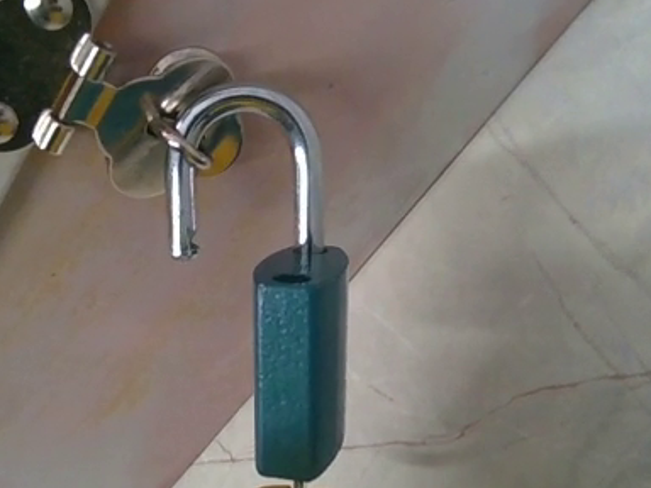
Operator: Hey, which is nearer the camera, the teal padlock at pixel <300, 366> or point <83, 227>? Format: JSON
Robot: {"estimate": "teal padlock at pixel <300, 366>"}
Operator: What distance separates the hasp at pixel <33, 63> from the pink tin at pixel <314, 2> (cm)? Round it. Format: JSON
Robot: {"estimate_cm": 4}
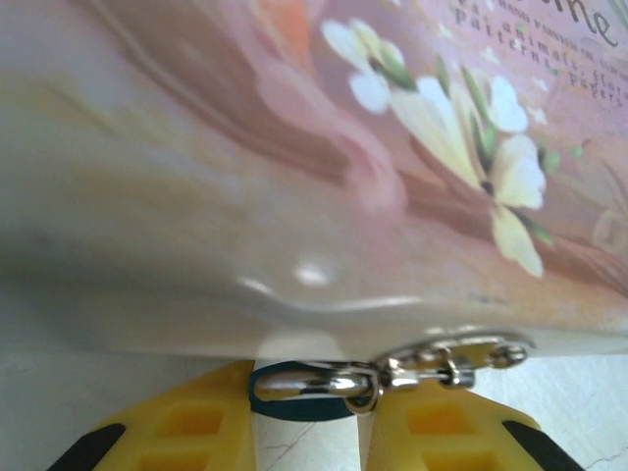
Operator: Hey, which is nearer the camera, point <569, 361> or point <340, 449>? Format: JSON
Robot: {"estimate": "point <340, 449>"}
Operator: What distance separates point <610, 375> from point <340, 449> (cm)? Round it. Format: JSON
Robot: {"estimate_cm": 17}
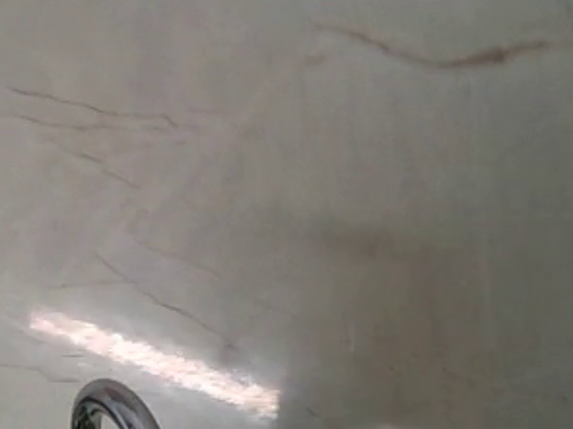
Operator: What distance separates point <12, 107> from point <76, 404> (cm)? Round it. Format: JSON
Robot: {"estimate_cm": 5}
